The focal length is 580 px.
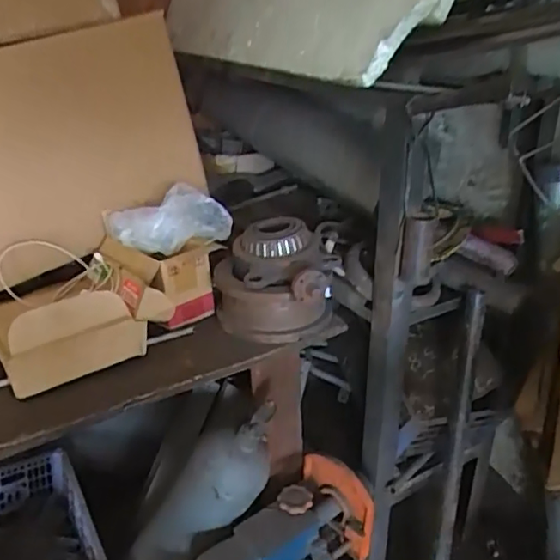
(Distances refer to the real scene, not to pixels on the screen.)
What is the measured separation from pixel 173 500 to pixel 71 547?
1.401 ft

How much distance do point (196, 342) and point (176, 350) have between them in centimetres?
4.1

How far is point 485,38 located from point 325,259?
0.459 meters

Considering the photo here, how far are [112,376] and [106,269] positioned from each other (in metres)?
0.244

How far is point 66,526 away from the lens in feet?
4.556

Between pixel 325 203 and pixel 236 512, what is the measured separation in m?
0.739

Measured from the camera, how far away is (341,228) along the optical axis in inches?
52.50

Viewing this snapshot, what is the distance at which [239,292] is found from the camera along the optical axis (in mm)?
1034

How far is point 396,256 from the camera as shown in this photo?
999 millimetres

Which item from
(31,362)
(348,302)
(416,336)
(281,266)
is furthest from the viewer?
(416,336)

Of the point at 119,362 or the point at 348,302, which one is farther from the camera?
the point at 348,302

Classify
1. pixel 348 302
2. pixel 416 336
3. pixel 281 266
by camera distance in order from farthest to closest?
pixel 416 336 → pixel 348 302 → pixel 281 266

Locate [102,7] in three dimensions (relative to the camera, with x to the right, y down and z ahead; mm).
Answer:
(-315, -484, 1025)

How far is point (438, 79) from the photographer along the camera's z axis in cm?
97.5

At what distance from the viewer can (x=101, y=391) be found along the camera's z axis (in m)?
0.907

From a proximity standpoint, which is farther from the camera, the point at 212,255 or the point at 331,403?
the point at 331,403

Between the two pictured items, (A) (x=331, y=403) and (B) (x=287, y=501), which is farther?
(A) (x=331, y=403)

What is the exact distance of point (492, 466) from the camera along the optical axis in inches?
59.33

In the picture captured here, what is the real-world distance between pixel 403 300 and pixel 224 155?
32.25 inches

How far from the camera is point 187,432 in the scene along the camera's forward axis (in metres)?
1.520

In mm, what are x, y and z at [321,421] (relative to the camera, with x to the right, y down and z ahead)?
(108, 366, 1497)

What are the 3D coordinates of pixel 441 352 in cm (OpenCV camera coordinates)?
(38.9, 17.4, 138.7)

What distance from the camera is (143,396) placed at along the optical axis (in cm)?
90.7
